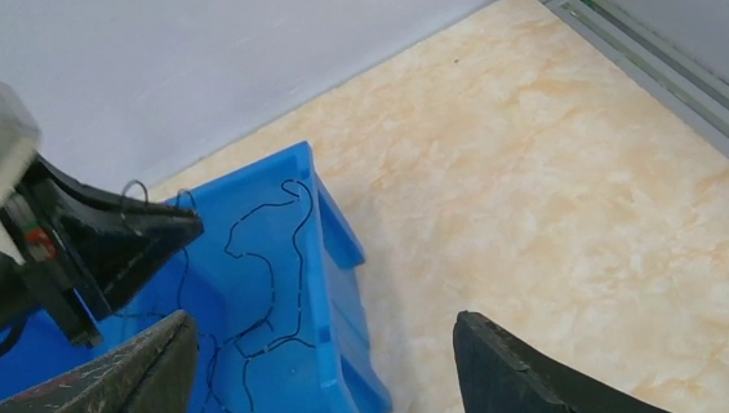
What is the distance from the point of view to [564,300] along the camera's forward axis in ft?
1.290

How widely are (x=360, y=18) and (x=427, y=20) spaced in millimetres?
80

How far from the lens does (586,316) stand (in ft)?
1.248

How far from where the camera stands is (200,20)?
0.602 metres

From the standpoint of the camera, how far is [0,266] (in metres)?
0.252

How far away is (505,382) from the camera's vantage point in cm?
10.5

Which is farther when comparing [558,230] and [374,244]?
[374,244]

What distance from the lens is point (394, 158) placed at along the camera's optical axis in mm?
549

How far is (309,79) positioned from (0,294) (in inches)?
18.82

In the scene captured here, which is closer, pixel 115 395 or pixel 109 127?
pixel 115 395

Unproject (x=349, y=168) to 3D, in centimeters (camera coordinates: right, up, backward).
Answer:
(-1.6, 3.7, -56.4)

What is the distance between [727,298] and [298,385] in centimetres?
29.9

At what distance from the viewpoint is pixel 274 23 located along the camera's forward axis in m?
0.628

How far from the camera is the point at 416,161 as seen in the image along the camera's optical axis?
534mm

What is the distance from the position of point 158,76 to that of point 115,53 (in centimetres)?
5.0

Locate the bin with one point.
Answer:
[338,253]

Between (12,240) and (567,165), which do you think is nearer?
(12,240)

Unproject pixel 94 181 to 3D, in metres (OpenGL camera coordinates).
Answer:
(-0.339, 0.031, -0.689)
